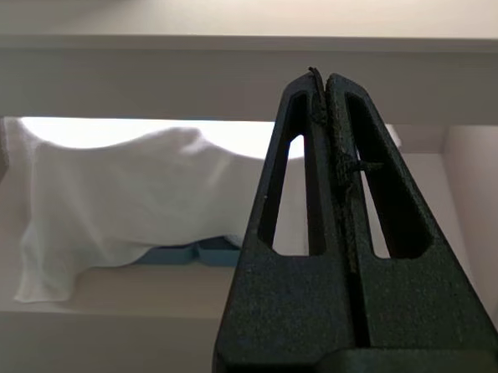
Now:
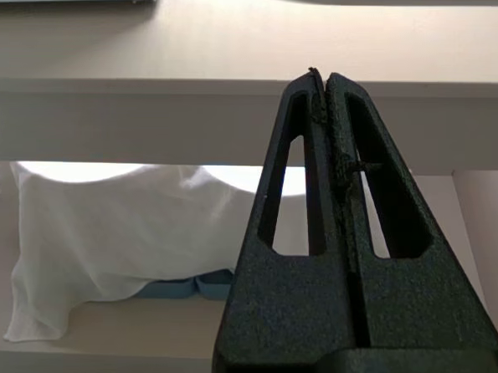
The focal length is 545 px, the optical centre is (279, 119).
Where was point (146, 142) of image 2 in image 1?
[153, 97]
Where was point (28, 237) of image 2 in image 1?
[38, 202]
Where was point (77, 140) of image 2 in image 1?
[88, 95]
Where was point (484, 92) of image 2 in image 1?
[454, 48]
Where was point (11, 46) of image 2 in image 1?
[29, 9]
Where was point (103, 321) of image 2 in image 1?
[108, 285]
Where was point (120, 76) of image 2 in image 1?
[128, 33]
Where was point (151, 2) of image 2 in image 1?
out of view
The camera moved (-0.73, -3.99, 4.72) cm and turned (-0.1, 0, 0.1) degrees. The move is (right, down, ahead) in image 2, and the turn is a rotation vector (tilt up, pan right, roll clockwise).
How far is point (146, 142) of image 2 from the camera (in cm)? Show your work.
In image 1: (153, 97)
Lens distortion: small
With the camera's turn undone = (153, 97) rotated by (0.1, 0, -0.1) degrees = (153, 96)
Shift in y = 96 - 142 = -46 px
Pixels from centre = 96 - 119 = -23 px
Depth = (focal length * move down - pixels from centre * move ahead) / shift = (545 * (-3.99) - (-23) * 4.72) / (-46) = (-2174.55 - (-108.56)) / (-46) = -2065.99 / (-46) = 44.9 cm
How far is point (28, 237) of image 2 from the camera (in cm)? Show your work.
In image 1: (38, 202)
Lens distortion: small
With the camera's turn undone = (38, 202) rotated by (0.1, 0, -0.1) degrees = (38, 201)
Shift in y = 201 - 237 = -36 px
Pixels from centre = 201 - 119 = 82 px
Depth = (focal length * move down - pixels from centre * move ahead) / shift = (545 * (-3.99) - 82 * 4.72) / (-36) = (-2174.55 - 387.04) / (-36) = -2561.59 / (-36) = 71.2 cm
